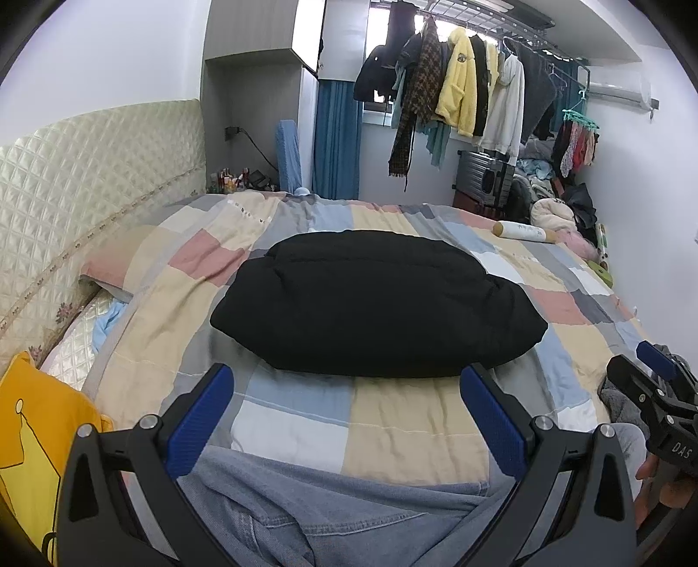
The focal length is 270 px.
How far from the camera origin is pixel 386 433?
0.346m

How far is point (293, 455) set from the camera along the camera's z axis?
30.5cm

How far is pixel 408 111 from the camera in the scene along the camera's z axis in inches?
51.95

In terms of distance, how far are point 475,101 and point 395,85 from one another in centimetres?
64.9

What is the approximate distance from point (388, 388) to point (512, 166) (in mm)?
2125

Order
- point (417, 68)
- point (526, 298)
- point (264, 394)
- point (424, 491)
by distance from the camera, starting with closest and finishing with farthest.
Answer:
point (424, 491), point (264, 394), point (526, 298), point (417, 68)

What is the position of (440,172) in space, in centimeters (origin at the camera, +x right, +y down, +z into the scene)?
(91.0, -110.3, 229.0)

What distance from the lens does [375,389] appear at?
1.338ft

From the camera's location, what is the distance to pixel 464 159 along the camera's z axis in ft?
6.838

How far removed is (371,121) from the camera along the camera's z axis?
2011 millimetres

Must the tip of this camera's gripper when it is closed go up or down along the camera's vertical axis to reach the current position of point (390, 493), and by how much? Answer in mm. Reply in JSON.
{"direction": "down", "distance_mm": 210}

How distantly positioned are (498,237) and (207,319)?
107.1 centimetres

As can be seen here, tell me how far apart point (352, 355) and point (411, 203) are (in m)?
2.401

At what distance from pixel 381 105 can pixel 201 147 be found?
64.21 inches

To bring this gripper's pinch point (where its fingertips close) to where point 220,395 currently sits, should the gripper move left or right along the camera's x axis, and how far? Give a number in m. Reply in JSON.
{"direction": "left", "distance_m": 0.050}

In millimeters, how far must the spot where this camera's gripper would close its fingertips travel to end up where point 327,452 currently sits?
264

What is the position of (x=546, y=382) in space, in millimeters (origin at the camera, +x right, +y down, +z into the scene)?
(406, 192, 405)

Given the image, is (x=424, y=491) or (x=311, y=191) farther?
(x=311, y=191)

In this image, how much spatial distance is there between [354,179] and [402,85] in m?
0.995

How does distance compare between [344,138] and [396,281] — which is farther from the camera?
[344,138]

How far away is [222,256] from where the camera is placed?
68.0 cm

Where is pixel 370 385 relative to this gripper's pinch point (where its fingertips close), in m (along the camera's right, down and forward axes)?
(0.041, 0.124, 0.283)

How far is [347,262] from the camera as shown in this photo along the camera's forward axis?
0.436 meters

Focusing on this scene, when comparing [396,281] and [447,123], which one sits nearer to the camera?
[396,281]

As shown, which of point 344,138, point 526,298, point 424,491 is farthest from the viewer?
point 344,138

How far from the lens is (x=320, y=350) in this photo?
0.364m

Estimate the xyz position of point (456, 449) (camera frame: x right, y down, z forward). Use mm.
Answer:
(164, 242, 322)
